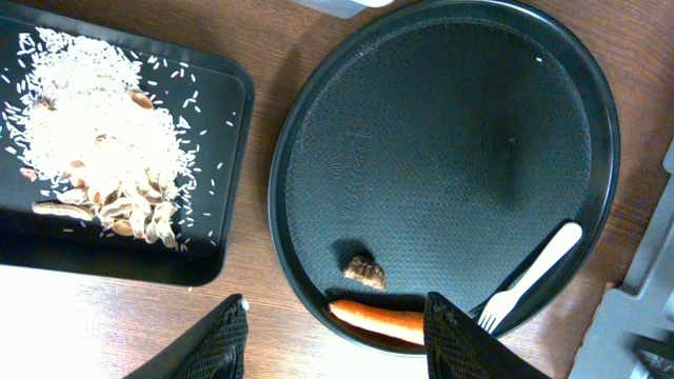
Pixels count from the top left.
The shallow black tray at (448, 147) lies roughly 0.27 meters from the fingertips.
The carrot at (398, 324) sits 0.35 meters from the camera.
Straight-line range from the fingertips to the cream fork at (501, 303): 0.36 meters.
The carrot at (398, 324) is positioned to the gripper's right.
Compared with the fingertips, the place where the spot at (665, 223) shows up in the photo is higher.
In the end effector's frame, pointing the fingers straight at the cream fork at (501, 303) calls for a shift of 0.19 meters to the right and 0.22 meters down.
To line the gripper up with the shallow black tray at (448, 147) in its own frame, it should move 0.11 meters to the right and 0.04 meters down.
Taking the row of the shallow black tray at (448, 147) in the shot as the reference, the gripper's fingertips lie below it.
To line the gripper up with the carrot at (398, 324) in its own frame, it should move 0.06 meters to the right and 0.20 meters down.
